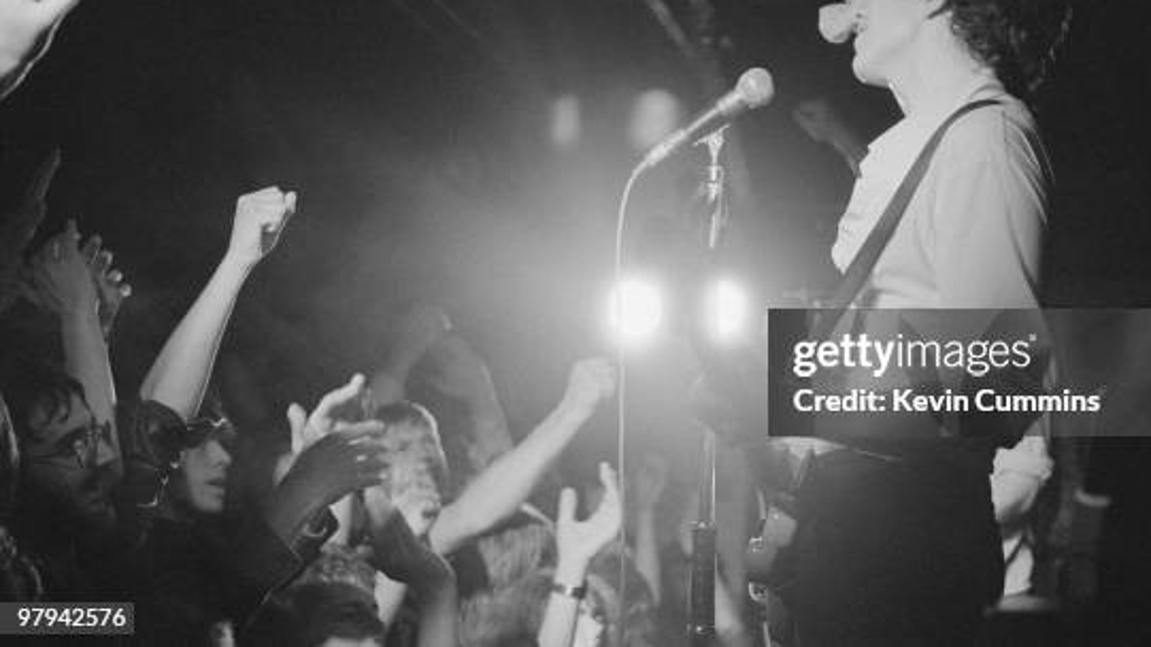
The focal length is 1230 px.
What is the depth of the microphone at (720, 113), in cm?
255.5
